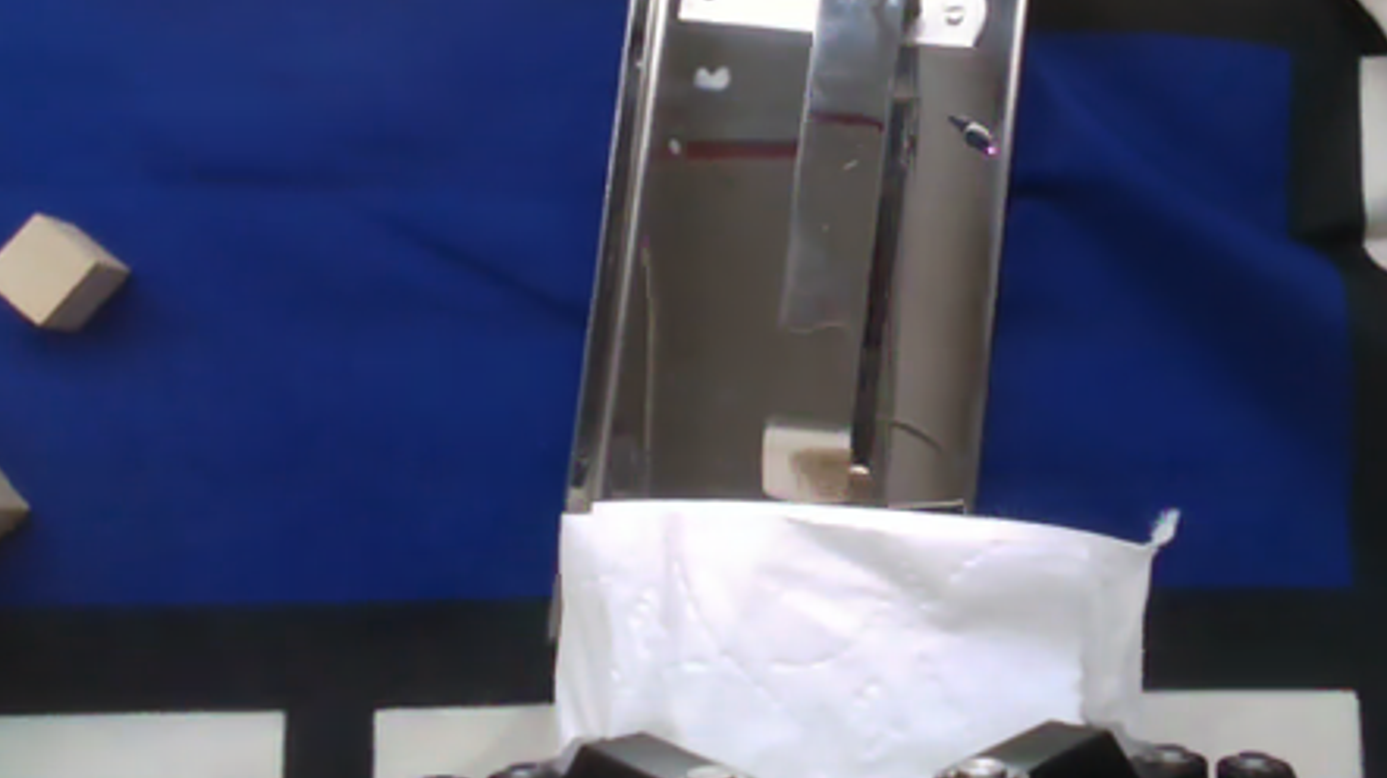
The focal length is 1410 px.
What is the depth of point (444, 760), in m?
0.345
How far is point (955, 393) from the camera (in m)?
0.363
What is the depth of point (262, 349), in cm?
35.4
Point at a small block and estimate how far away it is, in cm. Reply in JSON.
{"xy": [58, 277], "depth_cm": 33.4}
